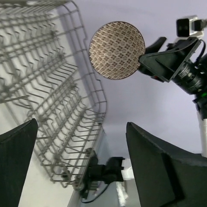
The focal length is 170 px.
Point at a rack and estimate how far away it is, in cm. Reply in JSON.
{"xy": [37, 64], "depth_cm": 49.5}
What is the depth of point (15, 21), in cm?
44.1
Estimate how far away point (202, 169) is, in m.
0.05
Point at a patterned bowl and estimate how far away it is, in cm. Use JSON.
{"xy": [117, 51], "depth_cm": 33.0}
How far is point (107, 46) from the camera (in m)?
0.33
